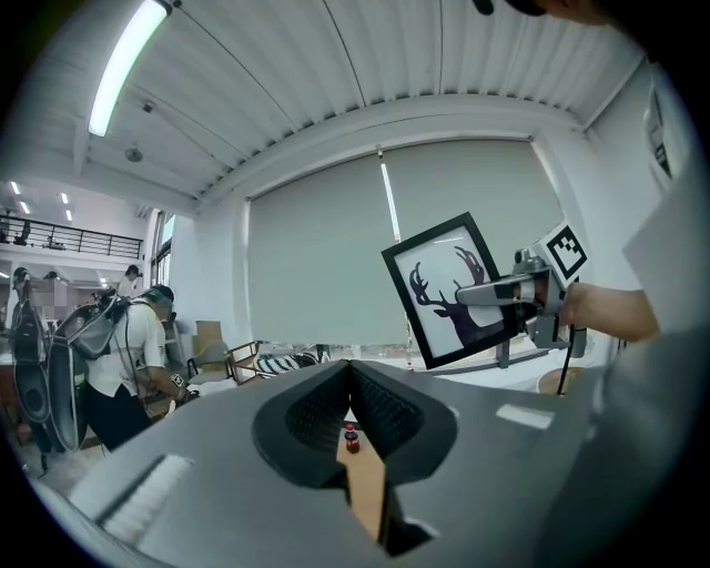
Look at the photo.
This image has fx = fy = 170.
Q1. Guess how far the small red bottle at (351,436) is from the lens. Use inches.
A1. 23 in.

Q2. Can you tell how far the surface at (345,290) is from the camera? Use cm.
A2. 147 cm.

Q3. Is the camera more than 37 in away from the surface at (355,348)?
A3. Yes.

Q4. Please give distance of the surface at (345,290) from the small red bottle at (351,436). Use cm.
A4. 108 cm.

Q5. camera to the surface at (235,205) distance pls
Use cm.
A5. 175 cm.

